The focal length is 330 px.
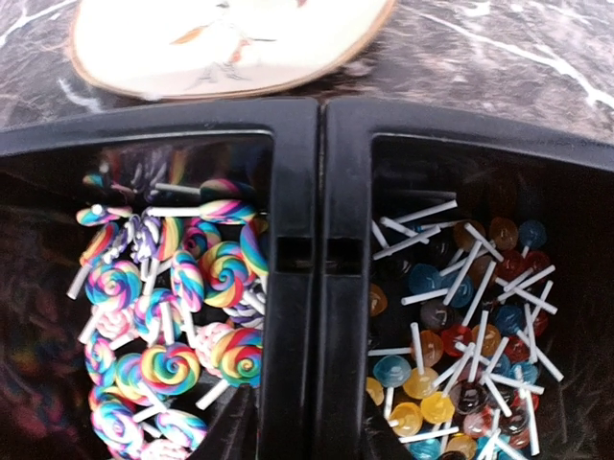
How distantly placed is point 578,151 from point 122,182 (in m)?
0.157

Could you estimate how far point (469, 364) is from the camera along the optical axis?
124 millimetres

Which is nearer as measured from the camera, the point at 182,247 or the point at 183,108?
the point at 183,108

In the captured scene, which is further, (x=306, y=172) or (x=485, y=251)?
(x=485, y=251)

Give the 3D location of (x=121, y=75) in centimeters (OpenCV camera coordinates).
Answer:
(-9.1, -8.0, 14.0)

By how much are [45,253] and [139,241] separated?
5.3 centimetres

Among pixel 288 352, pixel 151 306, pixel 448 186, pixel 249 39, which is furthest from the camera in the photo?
pixel 249 39

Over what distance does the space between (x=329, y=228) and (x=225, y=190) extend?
0.178ft

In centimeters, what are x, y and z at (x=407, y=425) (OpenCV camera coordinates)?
(4.6, 8.3, 11.8)

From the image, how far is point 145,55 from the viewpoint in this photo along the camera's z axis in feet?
0.494

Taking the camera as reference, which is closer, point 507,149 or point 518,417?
point 507,149

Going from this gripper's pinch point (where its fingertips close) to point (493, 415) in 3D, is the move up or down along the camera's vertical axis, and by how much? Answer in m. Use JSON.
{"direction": "down", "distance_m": 0.034}

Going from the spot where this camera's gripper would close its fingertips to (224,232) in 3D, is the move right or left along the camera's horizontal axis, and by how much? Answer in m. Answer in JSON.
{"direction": "left", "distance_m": 0.030}

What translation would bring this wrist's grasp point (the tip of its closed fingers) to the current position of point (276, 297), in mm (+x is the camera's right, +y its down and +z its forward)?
(-5, -38, -24)

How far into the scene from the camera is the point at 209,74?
0.145 meters

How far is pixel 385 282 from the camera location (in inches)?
5.16

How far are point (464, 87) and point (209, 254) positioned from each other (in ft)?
0.507

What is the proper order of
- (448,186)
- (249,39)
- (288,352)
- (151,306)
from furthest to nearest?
(249,39), (151,306), (448,186), (288,352)

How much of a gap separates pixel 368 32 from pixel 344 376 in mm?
140

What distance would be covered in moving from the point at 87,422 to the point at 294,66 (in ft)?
0.670

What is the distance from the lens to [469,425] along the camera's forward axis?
0.118m

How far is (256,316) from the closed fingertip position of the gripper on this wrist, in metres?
0.038

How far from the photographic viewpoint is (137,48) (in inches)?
5.97

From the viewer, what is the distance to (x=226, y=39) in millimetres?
150

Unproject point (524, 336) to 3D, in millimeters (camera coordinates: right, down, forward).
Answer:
(107, 50, 124)

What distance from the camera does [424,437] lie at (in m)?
0.119

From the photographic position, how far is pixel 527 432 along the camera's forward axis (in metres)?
0.114
